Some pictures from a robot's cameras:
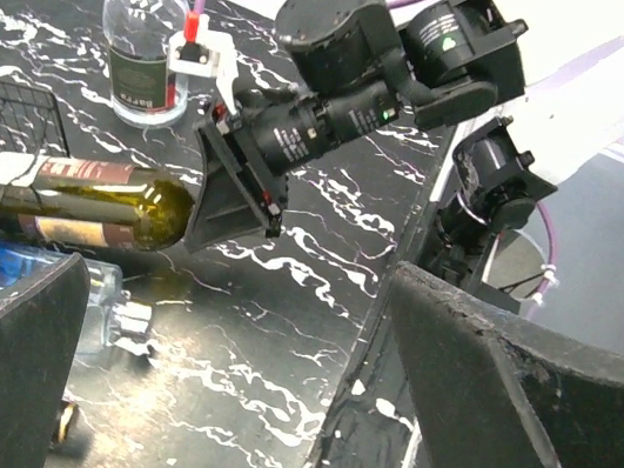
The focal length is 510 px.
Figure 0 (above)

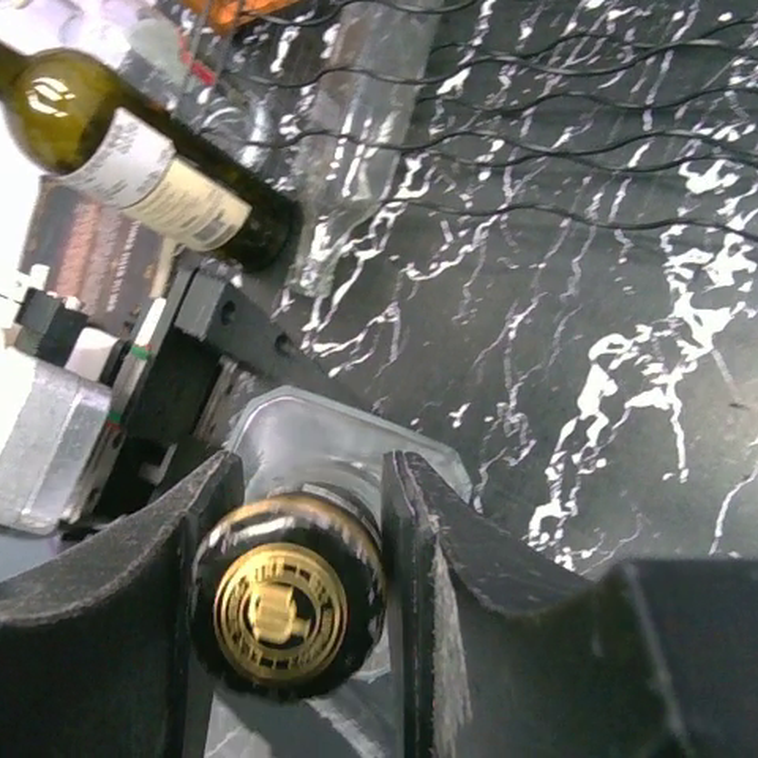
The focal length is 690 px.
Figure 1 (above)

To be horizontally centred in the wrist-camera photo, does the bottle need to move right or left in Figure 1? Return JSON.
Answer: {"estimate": "right"}
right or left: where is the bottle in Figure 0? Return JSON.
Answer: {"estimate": "left"}
